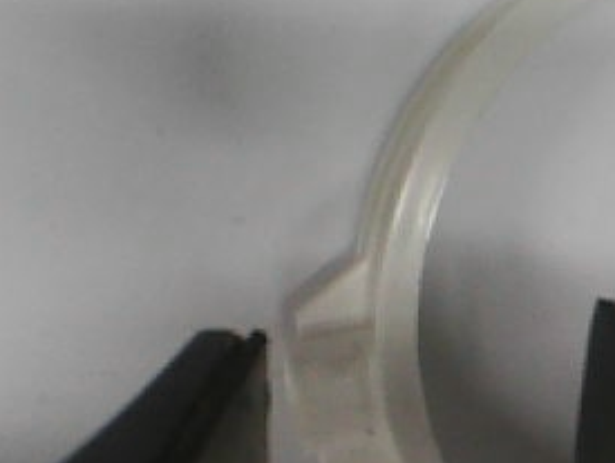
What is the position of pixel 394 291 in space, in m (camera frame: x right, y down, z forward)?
(0.012, 0.009, 0.156)

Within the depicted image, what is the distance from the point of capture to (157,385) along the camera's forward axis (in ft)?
0.35

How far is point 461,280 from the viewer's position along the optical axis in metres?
0.17

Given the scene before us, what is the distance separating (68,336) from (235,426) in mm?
67

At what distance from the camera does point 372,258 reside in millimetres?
161

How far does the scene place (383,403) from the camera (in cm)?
15.9

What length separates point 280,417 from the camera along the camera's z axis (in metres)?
0.17

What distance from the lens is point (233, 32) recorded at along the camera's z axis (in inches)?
6.56

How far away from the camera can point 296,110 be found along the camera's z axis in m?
0.17

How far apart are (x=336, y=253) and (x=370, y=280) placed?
0.54 inches

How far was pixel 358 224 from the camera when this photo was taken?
0.17 m

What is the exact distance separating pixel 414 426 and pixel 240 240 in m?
0.04

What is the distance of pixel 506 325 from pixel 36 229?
0.242 ft

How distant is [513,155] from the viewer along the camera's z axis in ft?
0.57

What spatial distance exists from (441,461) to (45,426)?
59mm

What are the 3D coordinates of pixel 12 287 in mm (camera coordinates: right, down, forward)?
(-43, 8, 167)

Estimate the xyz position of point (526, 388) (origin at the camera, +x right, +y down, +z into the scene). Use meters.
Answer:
(0.036, 0.025, 0.178)

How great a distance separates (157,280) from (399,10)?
5.6cm
